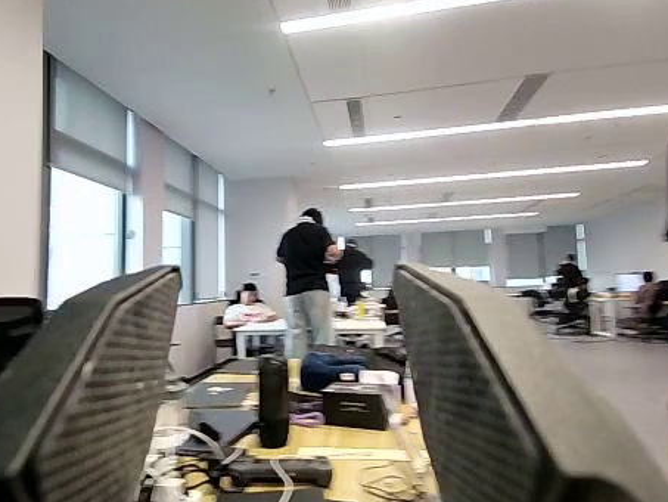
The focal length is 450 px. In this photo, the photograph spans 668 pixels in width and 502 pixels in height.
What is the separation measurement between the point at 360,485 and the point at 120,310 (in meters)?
0.928

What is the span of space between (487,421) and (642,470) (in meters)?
0.018

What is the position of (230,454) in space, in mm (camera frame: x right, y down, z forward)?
(-228, 446, 970)

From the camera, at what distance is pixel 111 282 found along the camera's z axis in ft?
0.259

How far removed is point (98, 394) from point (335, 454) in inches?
42.43

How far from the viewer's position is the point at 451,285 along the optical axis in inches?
3.14

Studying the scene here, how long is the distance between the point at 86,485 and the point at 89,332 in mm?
22

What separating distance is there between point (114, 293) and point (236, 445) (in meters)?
1.119

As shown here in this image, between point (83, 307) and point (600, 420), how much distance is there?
0.078 meters

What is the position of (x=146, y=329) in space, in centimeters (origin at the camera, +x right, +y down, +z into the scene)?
(-3.4, 1.4, 7.9)

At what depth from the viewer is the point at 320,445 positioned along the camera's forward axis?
3.613ft

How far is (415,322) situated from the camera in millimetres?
89

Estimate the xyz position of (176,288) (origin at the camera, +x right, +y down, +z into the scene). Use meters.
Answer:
(-0.034, 0.008, 0.094)

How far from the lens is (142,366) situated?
77 millimetres

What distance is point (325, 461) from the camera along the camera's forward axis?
36.28 inches

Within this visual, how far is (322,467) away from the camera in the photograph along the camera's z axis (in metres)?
0.879

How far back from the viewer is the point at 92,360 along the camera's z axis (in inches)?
2.48

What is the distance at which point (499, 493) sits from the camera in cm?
6.5
